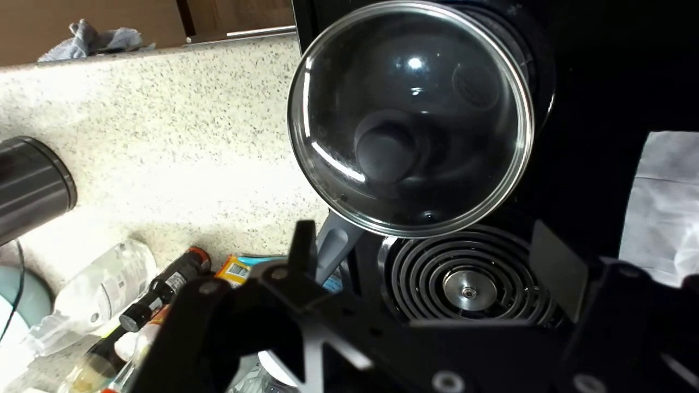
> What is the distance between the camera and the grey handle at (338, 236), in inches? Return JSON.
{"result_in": 16.0}
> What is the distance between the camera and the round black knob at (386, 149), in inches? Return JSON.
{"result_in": 10.9}
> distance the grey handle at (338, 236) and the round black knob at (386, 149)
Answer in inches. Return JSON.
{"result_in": 6.0}
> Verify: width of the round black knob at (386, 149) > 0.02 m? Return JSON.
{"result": true}
